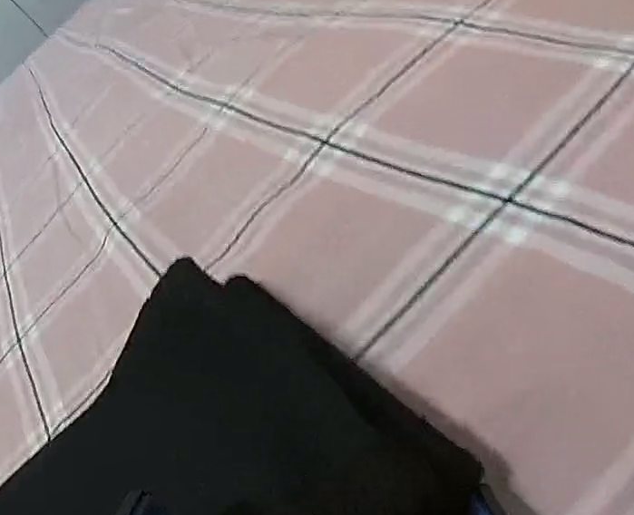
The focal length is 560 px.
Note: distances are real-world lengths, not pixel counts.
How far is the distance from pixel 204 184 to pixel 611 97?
154 millimetres

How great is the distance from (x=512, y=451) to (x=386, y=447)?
0.088 ft

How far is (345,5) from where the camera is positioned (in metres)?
0.273

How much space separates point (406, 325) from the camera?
5.46 inches

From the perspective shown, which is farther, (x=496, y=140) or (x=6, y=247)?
(x=6, y=247)

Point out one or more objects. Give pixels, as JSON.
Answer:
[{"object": "pants", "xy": [287, 459]}]

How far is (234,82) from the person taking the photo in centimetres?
27.1

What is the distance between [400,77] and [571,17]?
0.240ft

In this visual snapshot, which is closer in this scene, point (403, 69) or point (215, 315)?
point (215, 315)

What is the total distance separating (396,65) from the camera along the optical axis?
0.214 m

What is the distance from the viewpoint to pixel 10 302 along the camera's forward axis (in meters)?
0.252

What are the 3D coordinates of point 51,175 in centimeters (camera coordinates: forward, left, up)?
(33.5, 17.0, 5.9)

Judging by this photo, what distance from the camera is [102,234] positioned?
9.46 inches

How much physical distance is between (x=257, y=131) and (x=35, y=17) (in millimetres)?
1737

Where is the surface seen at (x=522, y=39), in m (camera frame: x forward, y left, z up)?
(0.191, -0.076, 0.085)

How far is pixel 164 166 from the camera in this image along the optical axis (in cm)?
25.1

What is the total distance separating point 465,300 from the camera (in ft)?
0.444

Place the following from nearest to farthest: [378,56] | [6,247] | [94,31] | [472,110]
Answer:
[472,110] → [378,56] → [6,247] → [94,31]
